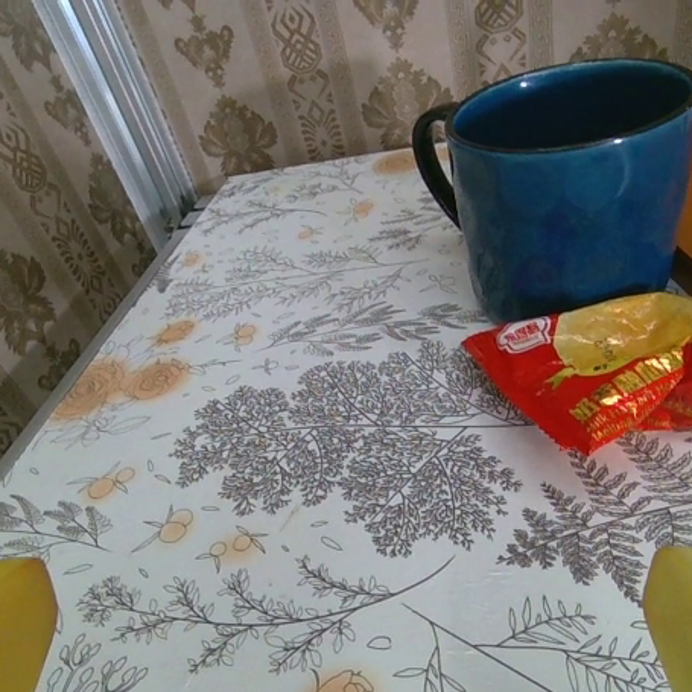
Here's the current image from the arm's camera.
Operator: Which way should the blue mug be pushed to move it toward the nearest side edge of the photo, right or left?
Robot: right
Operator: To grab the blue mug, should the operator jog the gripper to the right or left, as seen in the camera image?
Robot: right
